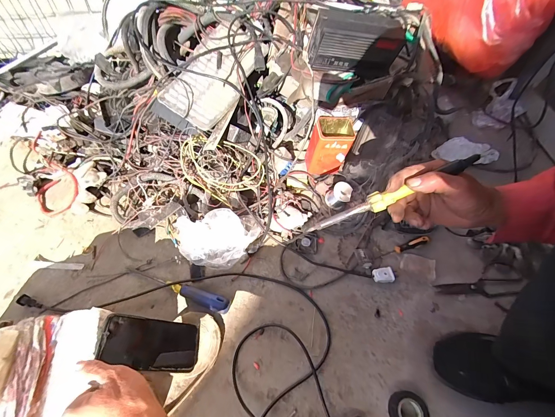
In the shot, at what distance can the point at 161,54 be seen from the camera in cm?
62.5

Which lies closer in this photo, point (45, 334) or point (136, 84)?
point (45, 334)

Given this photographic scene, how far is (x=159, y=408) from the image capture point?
290 mm

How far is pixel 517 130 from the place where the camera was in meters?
0.737

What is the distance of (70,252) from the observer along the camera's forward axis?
61.1 cm

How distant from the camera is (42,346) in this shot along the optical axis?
367mm

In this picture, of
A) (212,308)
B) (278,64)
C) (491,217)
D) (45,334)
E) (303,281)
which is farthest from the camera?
(278,64)

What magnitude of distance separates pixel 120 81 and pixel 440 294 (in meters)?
0.960

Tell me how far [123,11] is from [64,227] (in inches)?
27.78

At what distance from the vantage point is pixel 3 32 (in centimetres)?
87.0

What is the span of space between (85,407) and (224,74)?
64.7 cm

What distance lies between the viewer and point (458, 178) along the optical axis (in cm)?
33.1

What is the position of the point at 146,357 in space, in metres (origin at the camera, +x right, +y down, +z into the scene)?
(-0.206, 0.234, 0.412)

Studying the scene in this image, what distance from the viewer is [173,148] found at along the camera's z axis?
633 mm

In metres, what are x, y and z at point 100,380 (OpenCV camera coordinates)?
(-0.206, 0.199, 0.305)

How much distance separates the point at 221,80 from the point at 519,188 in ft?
1.960

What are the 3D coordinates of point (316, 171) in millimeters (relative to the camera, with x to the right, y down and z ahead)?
(106, -99, 708)

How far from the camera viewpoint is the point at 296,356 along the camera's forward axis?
496mm

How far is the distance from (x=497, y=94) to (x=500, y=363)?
74.5 centimetres

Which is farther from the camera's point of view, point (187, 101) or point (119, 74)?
point (119, 74)

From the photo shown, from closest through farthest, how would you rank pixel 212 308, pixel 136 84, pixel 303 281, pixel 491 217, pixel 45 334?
1. pixel 491 217
2. pixel 45 334
3. pixel 212 308
4. pixel 303 281
5. pixel 136 84

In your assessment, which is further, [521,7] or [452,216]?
[521,7]

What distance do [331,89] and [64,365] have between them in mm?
684
